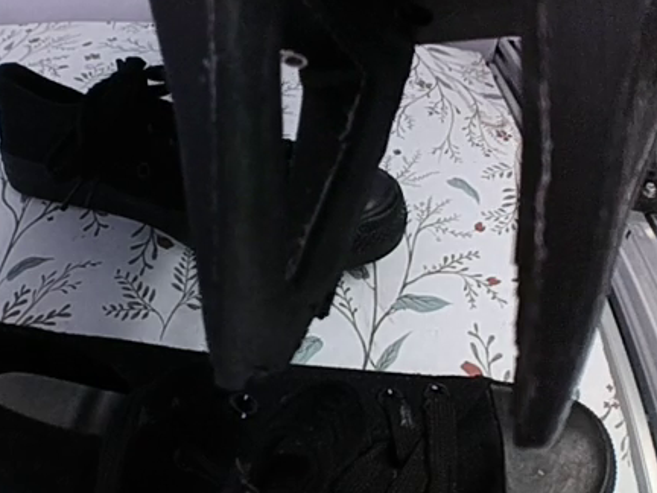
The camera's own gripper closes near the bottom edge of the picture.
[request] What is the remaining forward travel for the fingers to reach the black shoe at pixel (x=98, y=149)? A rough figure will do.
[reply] 7 in
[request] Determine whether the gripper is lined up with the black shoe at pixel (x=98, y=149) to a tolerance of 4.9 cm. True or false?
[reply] false
